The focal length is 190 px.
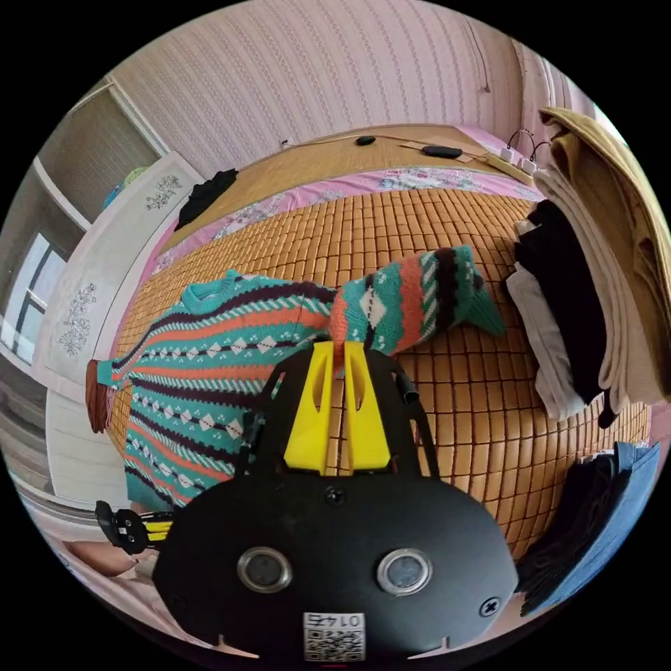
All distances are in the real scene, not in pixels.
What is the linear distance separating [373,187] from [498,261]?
471 millimetres

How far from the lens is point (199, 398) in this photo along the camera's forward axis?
0.388 metres

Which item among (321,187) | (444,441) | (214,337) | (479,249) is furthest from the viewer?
(321,187)

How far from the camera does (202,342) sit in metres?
0.458

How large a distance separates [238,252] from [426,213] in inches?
23.89

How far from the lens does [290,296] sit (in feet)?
1.302

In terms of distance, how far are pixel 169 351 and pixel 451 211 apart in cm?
94.0

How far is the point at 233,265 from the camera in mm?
564

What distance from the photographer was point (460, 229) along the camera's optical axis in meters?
0.377

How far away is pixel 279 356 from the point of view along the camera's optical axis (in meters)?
0.358

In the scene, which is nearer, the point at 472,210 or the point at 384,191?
the point at 472,210

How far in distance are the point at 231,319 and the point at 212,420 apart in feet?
0.799

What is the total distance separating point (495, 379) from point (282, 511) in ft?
1.156

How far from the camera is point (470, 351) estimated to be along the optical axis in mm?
284

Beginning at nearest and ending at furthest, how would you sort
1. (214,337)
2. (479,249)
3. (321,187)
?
(479,249) < (214,337) < (321,187)

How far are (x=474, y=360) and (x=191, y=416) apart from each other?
0.601 m

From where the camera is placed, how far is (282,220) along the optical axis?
1.942ft

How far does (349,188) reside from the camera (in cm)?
57.0

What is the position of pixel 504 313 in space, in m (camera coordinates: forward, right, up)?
(0.281, 0.318, 0.055)

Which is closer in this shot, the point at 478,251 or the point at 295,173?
the point at 478,251

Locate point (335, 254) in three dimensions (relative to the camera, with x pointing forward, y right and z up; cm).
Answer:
(44.6, 0.1, 21.3)

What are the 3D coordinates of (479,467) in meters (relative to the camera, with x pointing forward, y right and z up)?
(0.214, 0.224, -0.192)

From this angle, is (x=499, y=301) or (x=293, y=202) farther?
(x=293, y=202)
